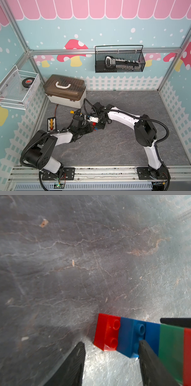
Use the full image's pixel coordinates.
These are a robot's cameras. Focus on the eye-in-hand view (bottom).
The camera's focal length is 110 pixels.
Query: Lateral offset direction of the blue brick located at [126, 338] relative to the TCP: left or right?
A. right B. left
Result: A. right
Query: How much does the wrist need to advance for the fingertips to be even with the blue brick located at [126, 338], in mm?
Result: 8 mm.
